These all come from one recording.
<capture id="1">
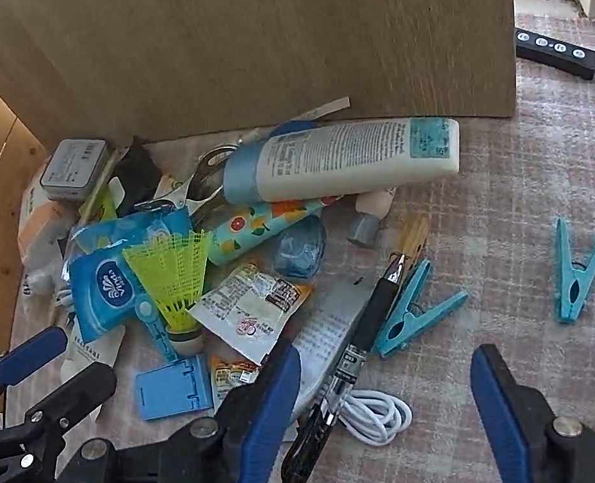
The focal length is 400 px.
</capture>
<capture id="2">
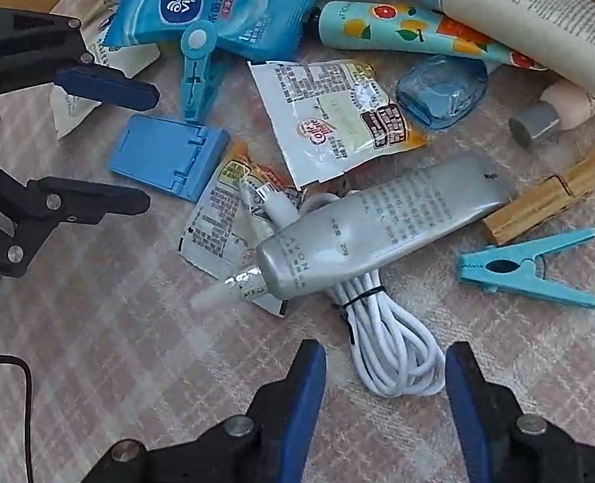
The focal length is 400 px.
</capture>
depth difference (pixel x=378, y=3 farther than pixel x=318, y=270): 3 centimetres
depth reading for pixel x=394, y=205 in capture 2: 13 centimetres
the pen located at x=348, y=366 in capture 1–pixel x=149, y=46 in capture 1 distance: 25 centimetres
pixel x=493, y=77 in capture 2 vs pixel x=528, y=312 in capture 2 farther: pixel x=493, y=77 in capture 2
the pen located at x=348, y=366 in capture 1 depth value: 19 centimetres
